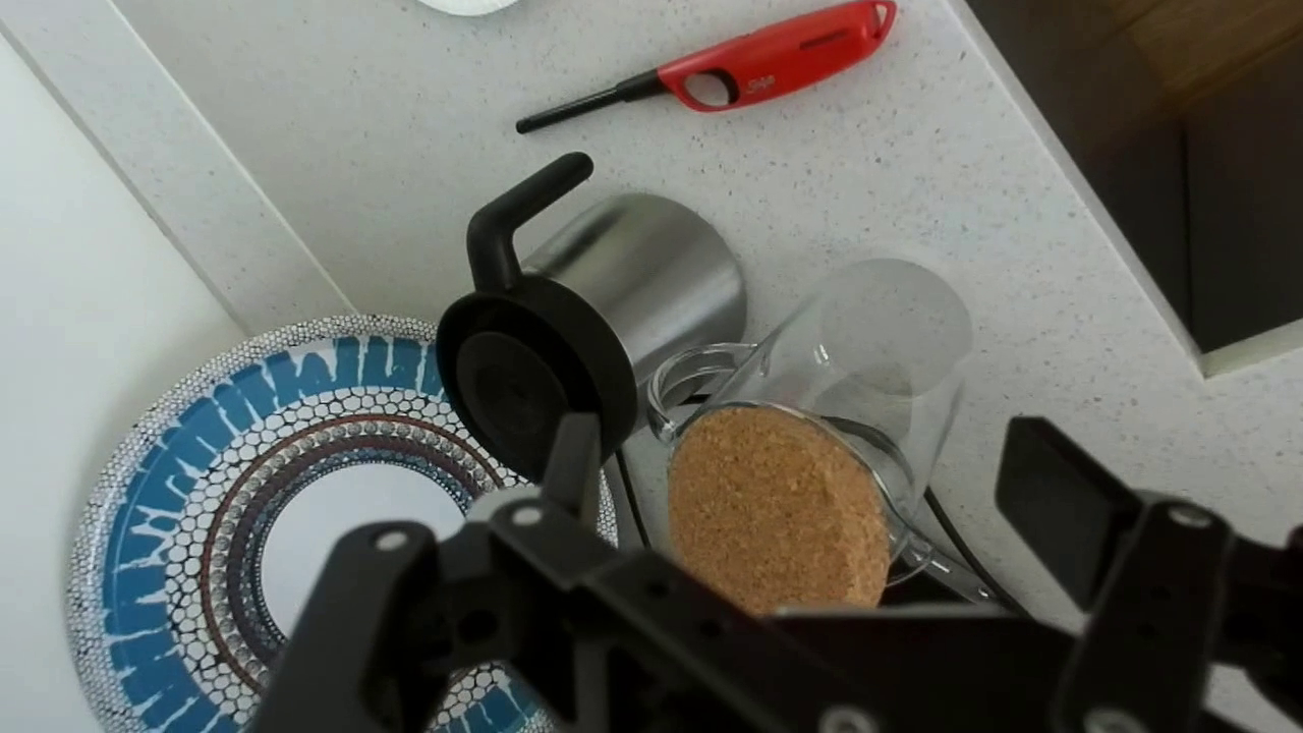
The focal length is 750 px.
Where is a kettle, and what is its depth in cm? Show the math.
Pixel: (667, 274)
Edge pixels: (457, 412), (684, 206)
Size in the image = √((684 - 457)² + (412 - 206)²) = 307 px
Actual size ≈ 21.1 cm
Depth = focal length × actual size / size in the image = 750 × 21.1 / 307 = 51.5 cm
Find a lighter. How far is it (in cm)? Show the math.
Pixel: (799, 56)
Edge pixels: (700, 51), (720, 111)
Size in the image = √((720 - 700)² + (111 - 51)²) = 63 px
Actual size ≈ 3.8 cm
Depth = focal length × actual size / size in the image = 750 × 3.8 / 63 = 45.2 cm
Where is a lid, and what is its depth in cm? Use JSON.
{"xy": [776, 509], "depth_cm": 30.8}
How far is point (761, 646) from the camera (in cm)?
8.1
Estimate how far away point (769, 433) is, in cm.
31.3
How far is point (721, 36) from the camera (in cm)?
46.6
